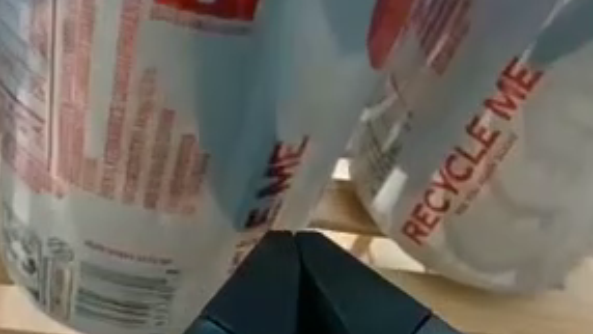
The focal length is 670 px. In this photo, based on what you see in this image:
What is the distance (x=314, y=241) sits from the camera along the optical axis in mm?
101

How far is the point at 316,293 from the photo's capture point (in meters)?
0.085

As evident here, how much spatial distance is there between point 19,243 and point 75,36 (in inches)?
2.15

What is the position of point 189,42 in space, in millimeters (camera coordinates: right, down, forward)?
(-13, -16, 83)

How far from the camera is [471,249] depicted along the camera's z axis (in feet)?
0.518

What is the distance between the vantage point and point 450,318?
162 mm

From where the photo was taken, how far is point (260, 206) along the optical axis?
0.110 m

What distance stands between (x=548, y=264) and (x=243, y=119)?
0.098 metres

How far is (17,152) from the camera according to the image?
106 millimetres

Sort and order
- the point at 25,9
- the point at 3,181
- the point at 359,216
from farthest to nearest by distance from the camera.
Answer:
the point at 359,216 → the point at 3,181 → the point at 25,9

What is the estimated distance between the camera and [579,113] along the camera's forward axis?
0.128 metres

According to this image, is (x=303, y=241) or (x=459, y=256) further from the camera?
(x=459, y=256)

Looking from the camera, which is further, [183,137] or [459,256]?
[459,256]

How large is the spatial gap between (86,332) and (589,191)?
4.15 inches

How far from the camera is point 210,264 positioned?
11.9cm

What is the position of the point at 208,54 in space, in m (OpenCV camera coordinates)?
(-0.011, -0.014, 0.085)

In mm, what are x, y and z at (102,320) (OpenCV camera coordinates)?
(-38, 30, 129)

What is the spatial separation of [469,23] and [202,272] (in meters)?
0.068

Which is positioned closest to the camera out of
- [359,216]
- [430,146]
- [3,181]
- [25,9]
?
[25,9]

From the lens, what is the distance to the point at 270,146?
10.0 centimetres

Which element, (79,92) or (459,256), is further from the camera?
(459,256)

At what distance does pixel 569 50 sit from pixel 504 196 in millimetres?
36

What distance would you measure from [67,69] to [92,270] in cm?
4.4
